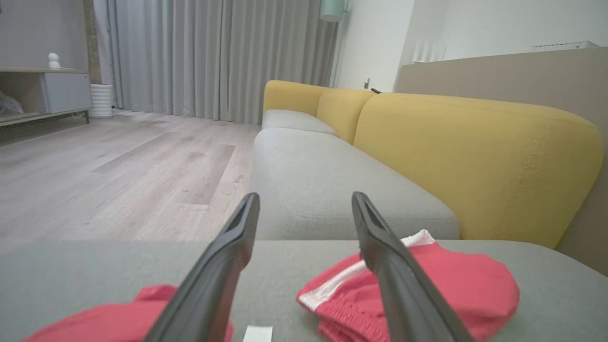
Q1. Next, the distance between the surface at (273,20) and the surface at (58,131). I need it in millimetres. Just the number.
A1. 2698

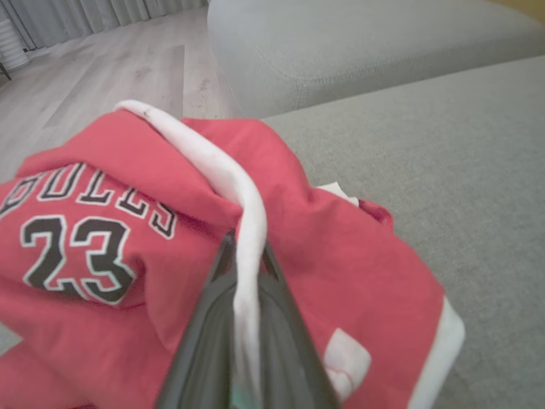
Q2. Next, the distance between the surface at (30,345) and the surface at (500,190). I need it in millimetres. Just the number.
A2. 257

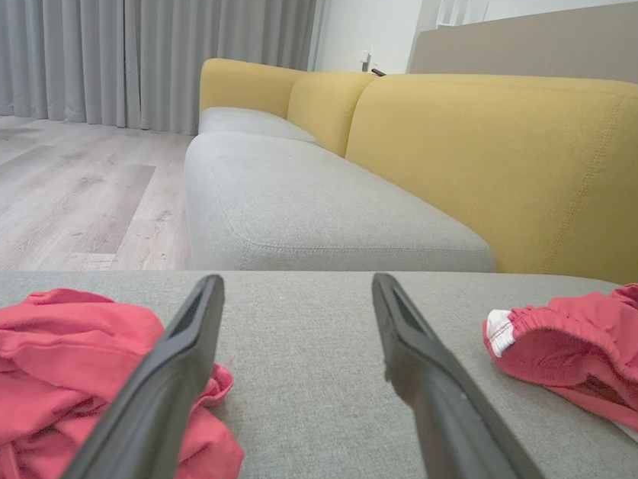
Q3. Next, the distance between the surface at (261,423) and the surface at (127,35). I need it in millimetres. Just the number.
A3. 3649

